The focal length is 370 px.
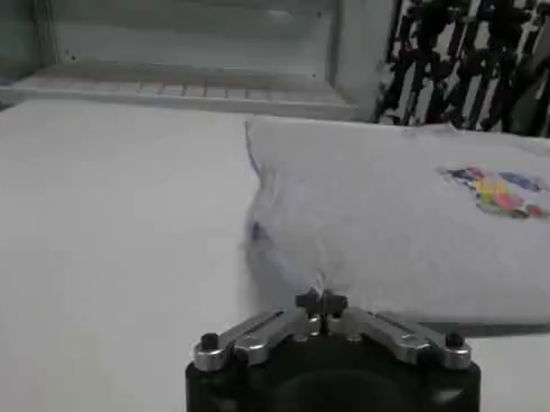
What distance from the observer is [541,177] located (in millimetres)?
508

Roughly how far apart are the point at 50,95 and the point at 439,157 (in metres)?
0.901

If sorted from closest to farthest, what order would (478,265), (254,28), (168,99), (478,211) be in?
1. (478,265)
2. (478,211)
3. (168,99)
4. (254,28)

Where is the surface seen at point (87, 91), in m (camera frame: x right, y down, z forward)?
(-0.465, -0.286, 0.951)

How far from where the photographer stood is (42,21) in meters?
1.169

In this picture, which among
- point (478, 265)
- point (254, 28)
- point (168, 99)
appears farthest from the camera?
point (254, 28)

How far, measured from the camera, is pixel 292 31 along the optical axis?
1.284 m

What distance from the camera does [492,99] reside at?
1346mm

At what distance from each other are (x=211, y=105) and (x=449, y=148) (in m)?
0.617

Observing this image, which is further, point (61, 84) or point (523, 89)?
point (523, 89)

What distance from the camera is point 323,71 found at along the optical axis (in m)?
1.339

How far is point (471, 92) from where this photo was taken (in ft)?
3.977

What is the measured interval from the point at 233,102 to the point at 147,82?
0.287 metres

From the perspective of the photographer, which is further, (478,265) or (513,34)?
(513,34)

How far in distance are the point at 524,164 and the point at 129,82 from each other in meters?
0.987

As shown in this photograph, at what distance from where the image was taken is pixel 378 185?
1.460ft

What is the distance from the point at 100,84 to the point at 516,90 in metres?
1.435

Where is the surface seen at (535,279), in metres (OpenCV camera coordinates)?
(0.223, 0.063, 0.300)

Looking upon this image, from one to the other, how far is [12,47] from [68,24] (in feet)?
0.589

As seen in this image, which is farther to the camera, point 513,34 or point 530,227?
point 513,34

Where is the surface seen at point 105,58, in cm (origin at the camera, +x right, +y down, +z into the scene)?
(-55.3, -48.4, 125.0)

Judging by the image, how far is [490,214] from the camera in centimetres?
39.9

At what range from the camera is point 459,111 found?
1.224 m
